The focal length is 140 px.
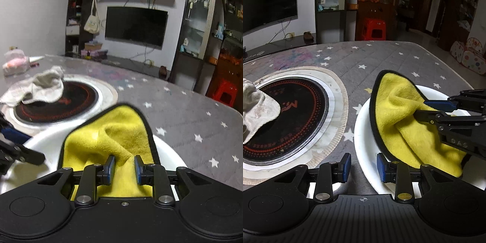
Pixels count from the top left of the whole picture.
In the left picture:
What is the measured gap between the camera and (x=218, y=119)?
33.9 cm

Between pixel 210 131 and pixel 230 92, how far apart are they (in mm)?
1795

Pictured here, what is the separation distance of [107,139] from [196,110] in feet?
1.041

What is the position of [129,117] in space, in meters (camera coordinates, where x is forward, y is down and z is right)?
(0.171, -0.005, 0.010)

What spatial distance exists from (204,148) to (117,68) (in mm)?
460

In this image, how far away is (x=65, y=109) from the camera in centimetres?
29.6

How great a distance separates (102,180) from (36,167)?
0.114 meters

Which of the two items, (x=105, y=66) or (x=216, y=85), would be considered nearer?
(x=105, y=66)

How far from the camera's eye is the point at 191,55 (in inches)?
59.42

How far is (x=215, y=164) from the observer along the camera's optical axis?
0.681ft

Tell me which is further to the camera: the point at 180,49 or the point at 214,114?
the point at 180,49

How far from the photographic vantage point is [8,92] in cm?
32.2

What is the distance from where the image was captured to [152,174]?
92 millimetres

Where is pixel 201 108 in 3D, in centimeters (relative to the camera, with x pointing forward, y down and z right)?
(37.7, -4.1, 24.7)

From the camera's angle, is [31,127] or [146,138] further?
[31,127]

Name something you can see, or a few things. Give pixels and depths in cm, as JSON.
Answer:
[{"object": "yellow cloth", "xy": [114, 136], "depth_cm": 15.4}]

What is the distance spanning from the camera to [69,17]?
1.882m

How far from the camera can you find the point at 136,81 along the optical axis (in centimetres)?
46.9
